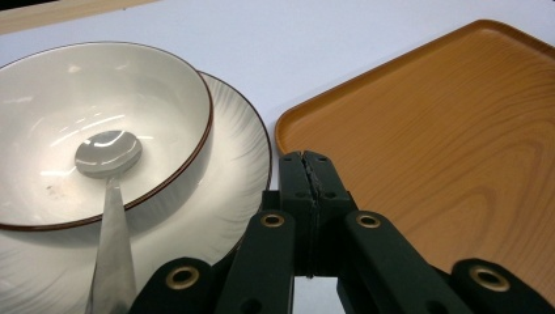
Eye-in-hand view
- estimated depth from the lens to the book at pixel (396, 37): not in this picture
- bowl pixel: (98, 123)
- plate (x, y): (242, 162)
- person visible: nope
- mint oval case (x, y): can't see any mint oval case
